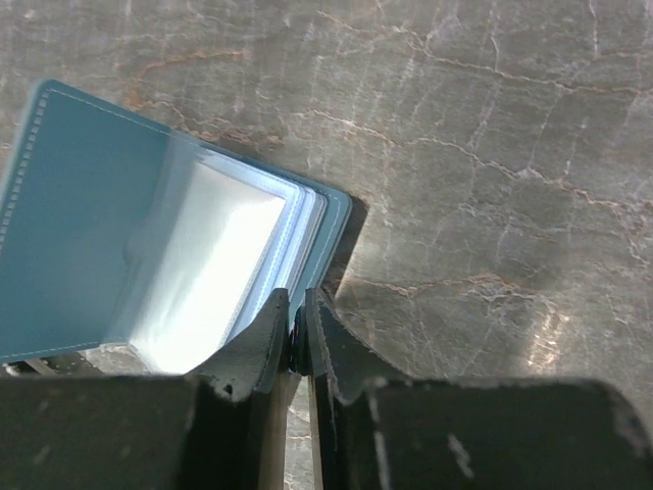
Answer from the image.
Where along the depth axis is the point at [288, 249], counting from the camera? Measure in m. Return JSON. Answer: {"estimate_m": 0.172}
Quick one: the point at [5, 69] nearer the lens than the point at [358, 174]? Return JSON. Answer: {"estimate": false}
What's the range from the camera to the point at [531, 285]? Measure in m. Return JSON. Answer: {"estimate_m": 0.154}
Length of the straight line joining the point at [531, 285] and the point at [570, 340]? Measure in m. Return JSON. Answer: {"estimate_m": 0.021}
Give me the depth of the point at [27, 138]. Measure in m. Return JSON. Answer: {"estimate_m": 0.134}
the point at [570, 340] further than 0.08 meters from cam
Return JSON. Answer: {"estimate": true}
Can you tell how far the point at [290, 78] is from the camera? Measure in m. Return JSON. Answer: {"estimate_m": 0.189}
